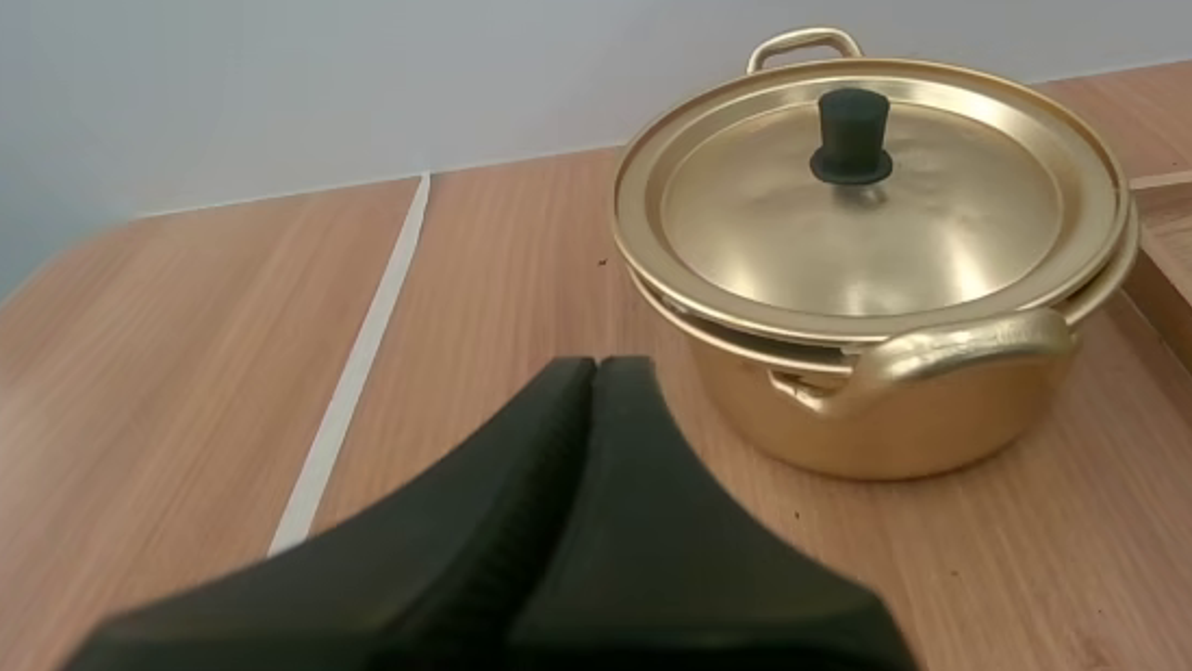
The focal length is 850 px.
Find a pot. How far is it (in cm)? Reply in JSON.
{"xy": [880, 242], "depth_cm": 25.6}
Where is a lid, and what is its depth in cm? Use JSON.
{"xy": [854, 198], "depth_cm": 27.3}
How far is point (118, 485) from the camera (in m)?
0.318
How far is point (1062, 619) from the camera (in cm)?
22.7
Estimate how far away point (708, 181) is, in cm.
30.6
